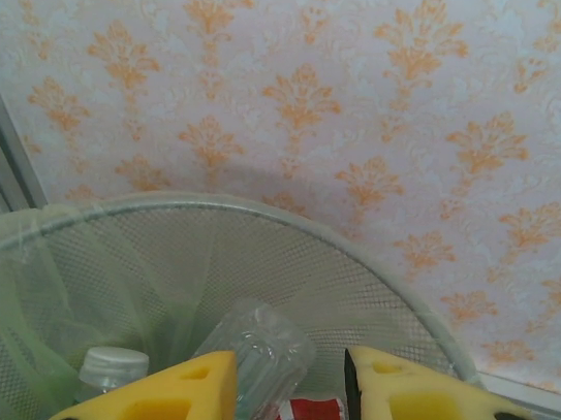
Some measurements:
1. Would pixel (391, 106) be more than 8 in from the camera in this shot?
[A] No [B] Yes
[B]
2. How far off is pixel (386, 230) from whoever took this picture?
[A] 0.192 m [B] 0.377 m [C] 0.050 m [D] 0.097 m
[B]
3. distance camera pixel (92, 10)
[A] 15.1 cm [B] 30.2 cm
[B]
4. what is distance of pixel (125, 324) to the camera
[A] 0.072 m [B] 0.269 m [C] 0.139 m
[B]
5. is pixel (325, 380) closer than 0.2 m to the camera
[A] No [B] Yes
[A]
